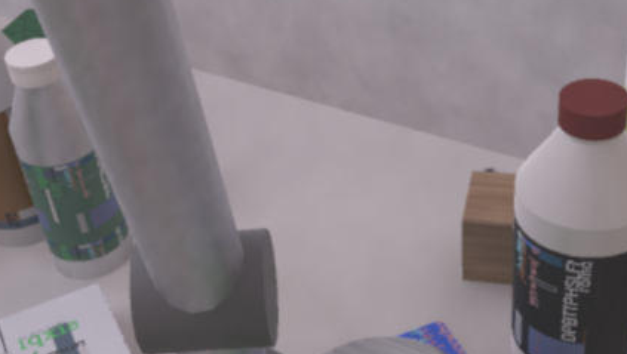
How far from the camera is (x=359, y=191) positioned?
0.663 meters

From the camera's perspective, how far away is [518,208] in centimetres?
47.5

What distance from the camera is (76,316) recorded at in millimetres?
560

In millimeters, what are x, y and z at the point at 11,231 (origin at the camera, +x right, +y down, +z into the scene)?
(-188, 34, 645)

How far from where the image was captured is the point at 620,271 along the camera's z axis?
0.463m

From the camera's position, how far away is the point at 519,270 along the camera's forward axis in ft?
1.619

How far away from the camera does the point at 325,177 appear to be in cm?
67.9

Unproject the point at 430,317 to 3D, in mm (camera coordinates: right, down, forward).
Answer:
(65, 78, 568)

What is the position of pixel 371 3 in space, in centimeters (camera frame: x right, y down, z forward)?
(5.8, -17.5, 103.1)

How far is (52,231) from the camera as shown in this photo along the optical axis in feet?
1.977

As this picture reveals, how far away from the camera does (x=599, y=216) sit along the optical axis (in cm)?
44.6

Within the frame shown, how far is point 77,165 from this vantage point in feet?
1.883
